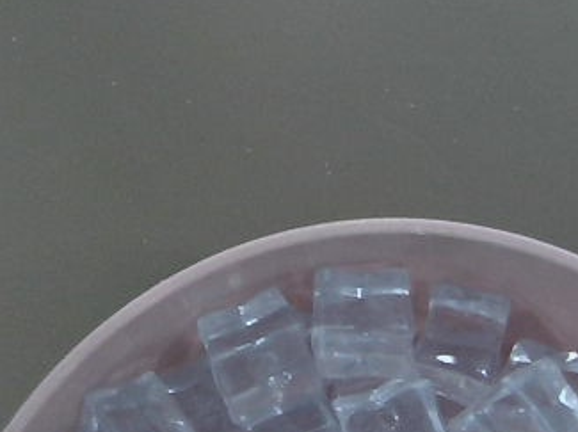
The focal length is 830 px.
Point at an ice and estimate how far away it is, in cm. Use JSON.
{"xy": [363, 313], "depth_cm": 20.1}
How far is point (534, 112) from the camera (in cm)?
29.1
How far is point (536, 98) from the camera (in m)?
0.293
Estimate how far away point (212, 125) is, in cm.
29.5
